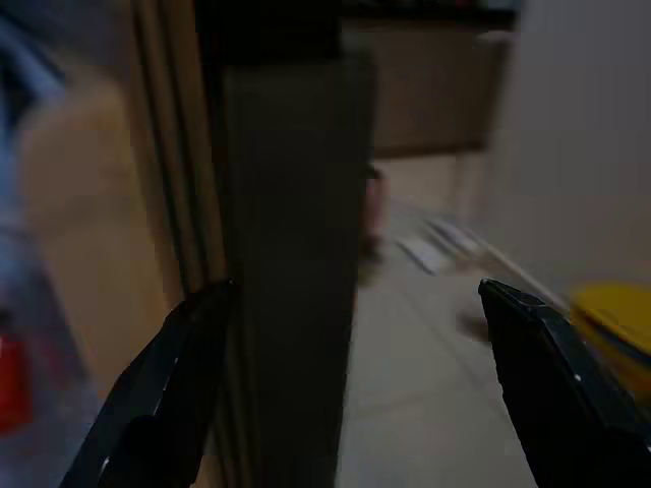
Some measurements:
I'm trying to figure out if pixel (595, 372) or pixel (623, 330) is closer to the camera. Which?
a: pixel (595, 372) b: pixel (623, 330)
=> a
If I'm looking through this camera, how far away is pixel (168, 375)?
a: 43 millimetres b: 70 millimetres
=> b
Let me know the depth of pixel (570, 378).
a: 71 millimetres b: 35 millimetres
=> a
